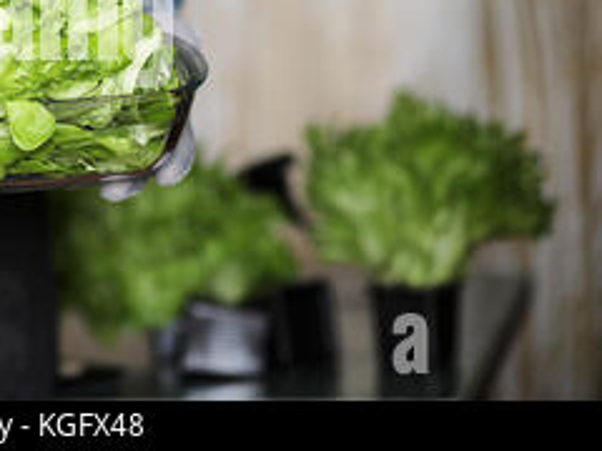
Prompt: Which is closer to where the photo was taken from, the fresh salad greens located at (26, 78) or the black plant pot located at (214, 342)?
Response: Going with the fresh salad greens.

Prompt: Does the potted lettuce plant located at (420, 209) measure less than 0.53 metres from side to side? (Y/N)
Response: Y

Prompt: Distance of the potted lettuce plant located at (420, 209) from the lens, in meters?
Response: Looks like 2.15 metres.

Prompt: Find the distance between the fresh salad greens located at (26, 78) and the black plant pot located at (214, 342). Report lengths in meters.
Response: Somewhere around 0.88 metres.

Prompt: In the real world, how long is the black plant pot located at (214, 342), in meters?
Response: Roughly 0.11 metres.

